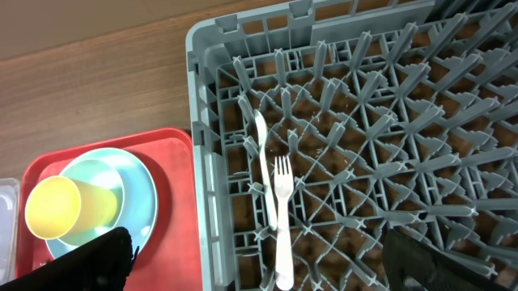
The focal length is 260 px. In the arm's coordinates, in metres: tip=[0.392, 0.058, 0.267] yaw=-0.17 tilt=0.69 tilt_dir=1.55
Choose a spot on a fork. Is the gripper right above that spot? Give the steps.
Fork: at (283, 177)
Going straight down, the gripper lands at: (281, 221)
Error right in the image ≈ 0.005 m
Error up in the image ≈ 0.055 m
Image right, in the arm's axes = (cos(yaw), sin(yaw)) = (cos(-0.17), sin(-0.17)) = (0.986, -0.169)
Image up, in the arm's axes = (-sin(yaw), cos(yaw)) = (0.169, 0.986)
Move = error right · image right + error up · image up = 0.005 · (0.986, -0.169) + 0.055 · (0.169, 0.986) = (0.014, 0.053) m
New position = tip + move = (0.392, 0.058) + (0.014, 0.053) = (0.406, 0.111) m
Length of the move = √(0.014² + 0.053²) = 0.055 m
Lined up (within 0.02 m)? 0.055 ≥ 0.02, so no
